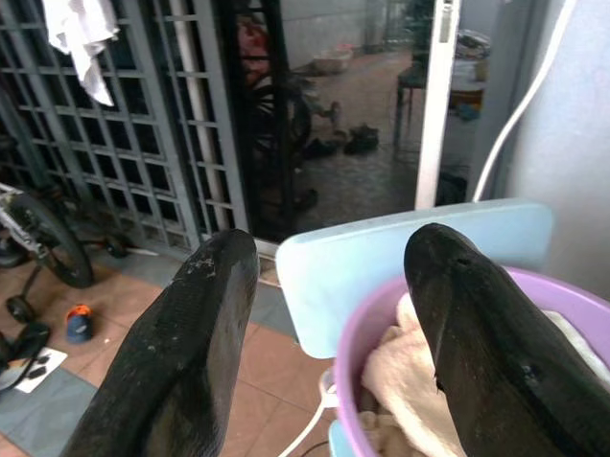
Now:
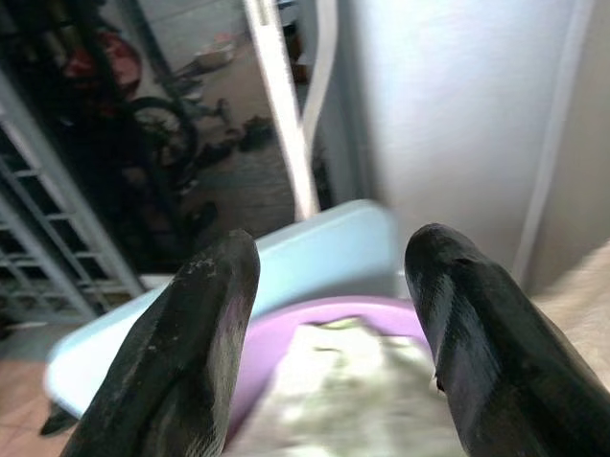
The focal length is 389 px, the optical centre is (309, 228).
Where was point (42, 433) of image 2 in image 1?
hidden
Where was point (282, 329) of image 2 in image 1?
hidden
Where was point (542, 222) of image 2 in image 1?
out of view
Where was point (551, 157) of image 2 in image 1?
out of view
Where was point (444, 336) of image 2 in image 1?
on the gripper
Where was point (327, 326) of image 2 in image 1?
hidden
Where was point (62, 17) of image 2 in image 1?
out of view
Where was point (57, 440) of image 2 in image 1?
hidden
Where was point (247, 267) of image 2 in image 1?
on the gripper
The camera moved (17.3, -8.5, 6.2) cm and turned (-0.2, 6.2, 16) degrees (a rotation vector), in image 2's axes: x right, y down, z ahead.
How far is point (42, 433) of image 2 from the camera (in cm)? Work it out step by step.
Same point in image 1: hidden, so can't triangulate
Depth ≈ 106.6 cm
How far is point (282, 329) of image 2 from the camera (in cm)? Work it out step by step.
Same point in image 1: hidden, so can't triangulate
Depth ≈ 39.9 cm
